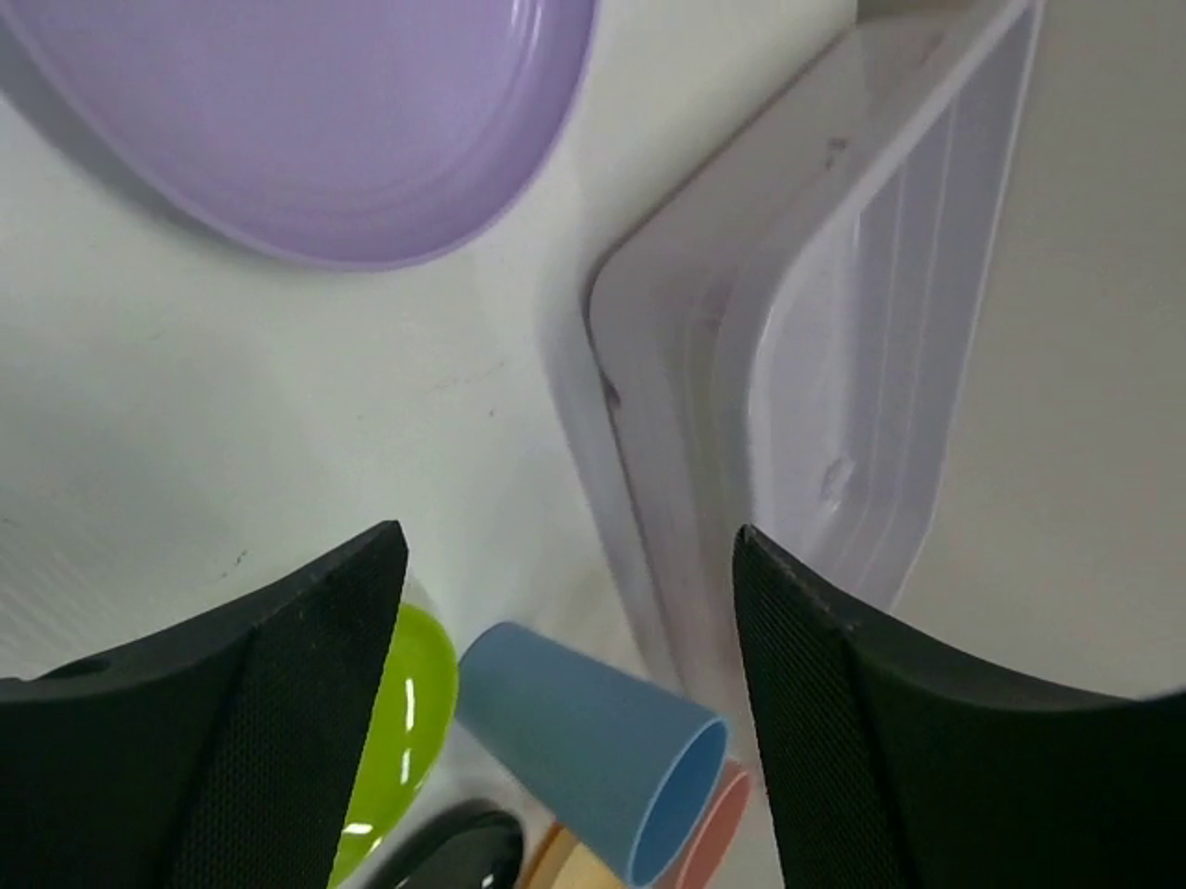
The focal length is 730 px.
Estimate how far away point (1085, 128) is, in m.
0.51
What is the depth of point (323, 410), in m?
0.26
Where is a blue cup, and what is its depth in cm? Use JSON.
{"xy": [623, 758], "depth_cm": 31.4}
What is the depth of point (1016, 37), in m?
0.46
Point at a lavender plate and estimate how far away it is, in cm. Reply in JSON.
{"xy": [340, 134], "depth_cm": 23.3}
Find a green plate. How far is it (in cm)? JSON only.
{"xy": [417, 689], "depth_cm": 34.3}
